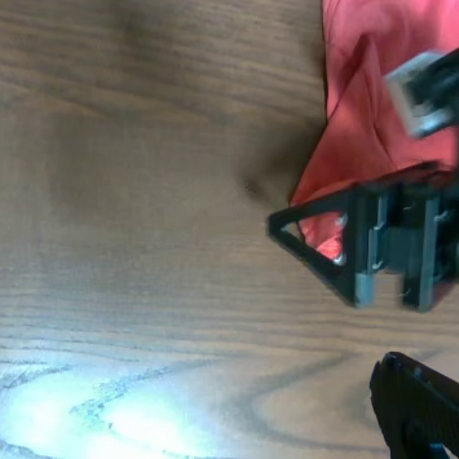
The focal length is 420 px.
For the fingers to line up with the red fabric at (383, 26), the hand should shift 181 mm right.
The red fabric lies ahead of the gripper tips, along the gripper axis, by 336 mm.
To point right at the red fabric, the image-frame shift for the gripper is up.
